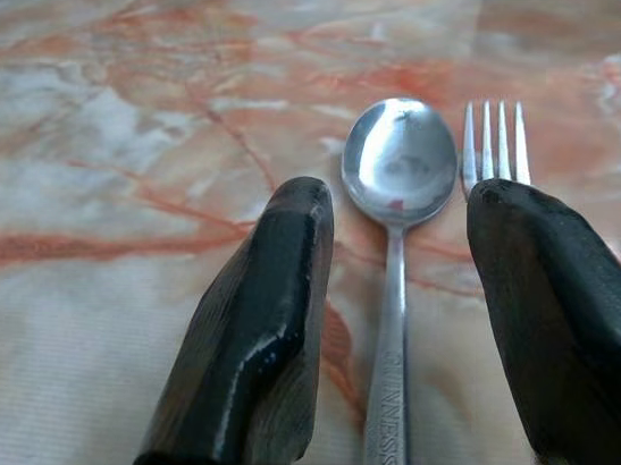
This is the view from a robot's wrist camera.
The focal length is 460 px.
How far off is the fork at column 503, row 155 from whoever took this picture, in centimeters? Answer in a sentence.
The distance from the camera to the fork at column 503, row 155 comes out to 16.7 centimeters.
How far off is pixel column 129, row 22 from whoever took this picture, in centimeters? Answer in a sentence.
The distance from the camera to pixel column 129, row 22 comes out to 30.1 centimeters.
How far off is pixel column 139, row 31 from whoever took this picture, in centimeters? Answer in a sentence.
The distance from the camera to pixel column 139, row 31 comes out to 28.8 centimeters.
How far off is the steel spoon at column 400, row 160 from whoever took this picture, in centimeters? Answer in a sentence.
The distance from the camera to the steel spoon at column 400, row 160 comes out to 14.6 centimeters.
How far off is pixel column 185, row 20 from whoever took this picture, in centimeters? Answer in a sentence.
The distance from the camera to pixel column 185, row 20 comes out to 29.9 centimeters.
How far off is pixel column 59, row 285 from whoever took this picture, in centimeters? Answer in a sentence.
The distance from the camera to pixel column 59, row 285 comes out to 13.5 centimeters.
